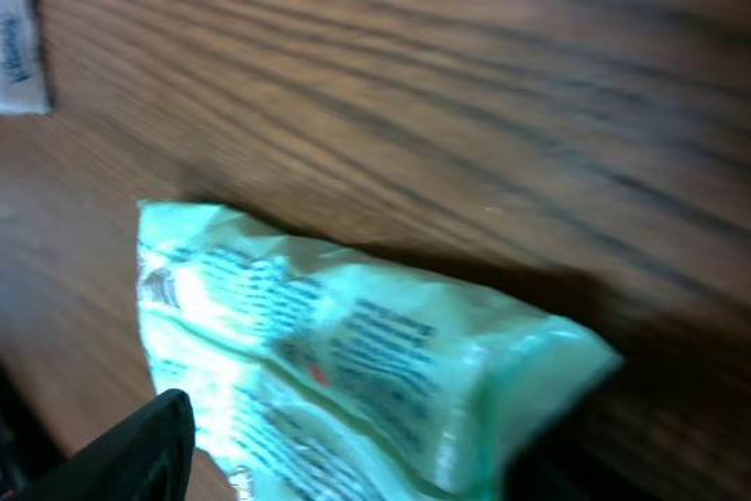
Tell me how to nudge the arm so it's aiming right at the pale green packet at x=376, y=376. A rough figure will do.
right: 6 mm / up: 19 mm
